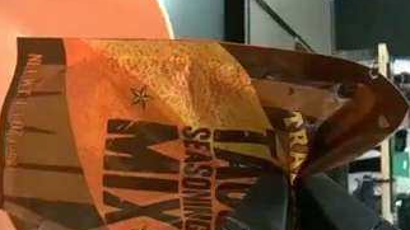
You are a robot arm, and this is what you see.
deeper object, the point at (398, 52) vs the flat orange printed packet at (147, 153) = the point at (398, 52)
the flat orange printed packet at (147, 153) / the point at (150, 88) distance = 1.8 centimeters
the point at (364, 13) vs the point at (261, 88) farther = the point at (364, 13)
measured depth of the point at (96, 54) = 12.2 centimeters
